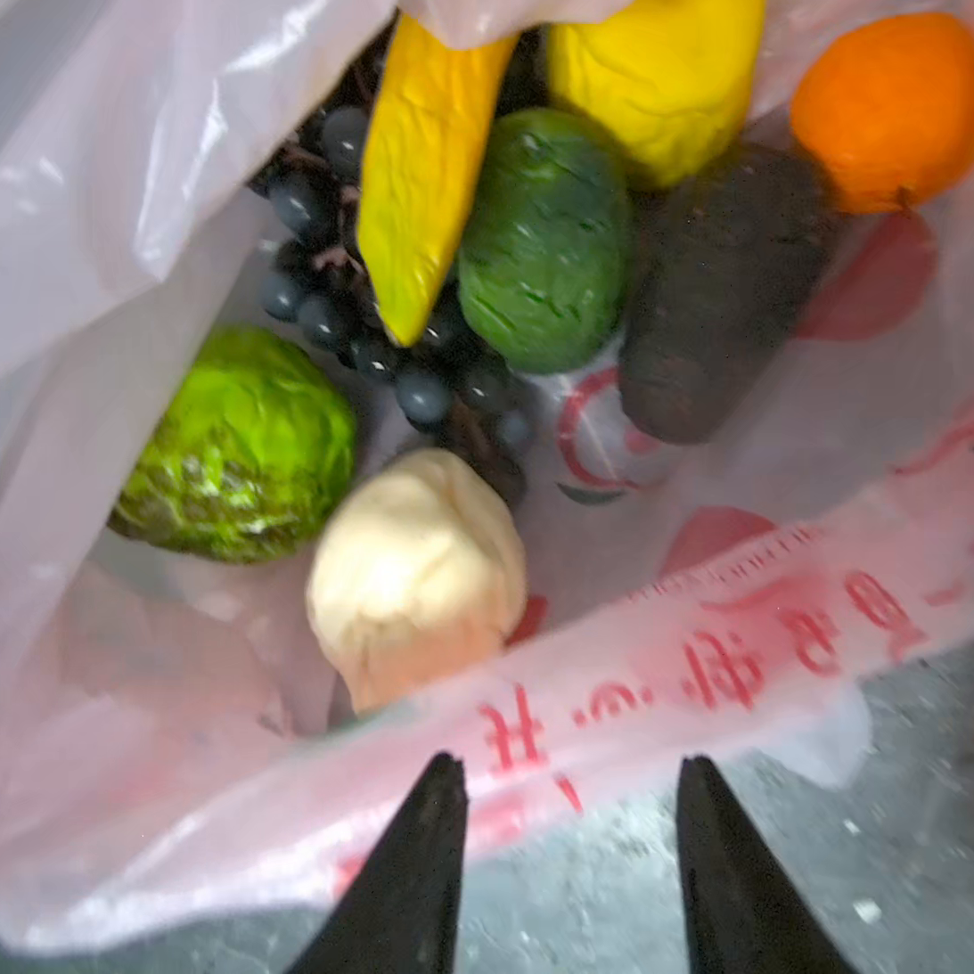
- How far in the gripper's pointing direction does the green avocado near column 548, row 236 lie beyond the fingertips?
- About 0.100 m along the axis.
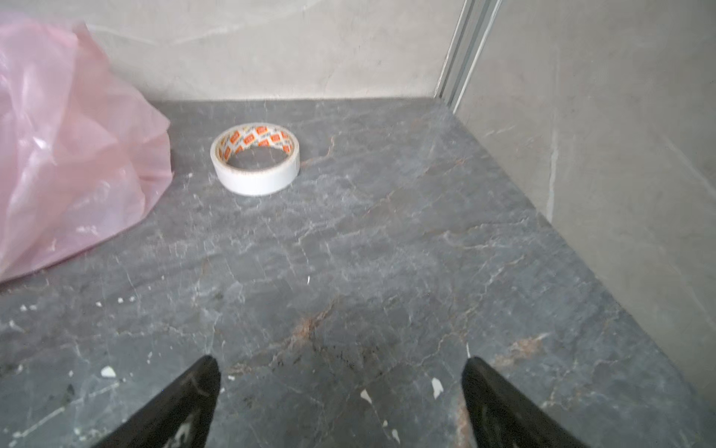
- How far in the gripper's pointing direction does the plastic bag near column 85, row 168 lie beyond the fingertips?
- About 0.112 m along the axis.
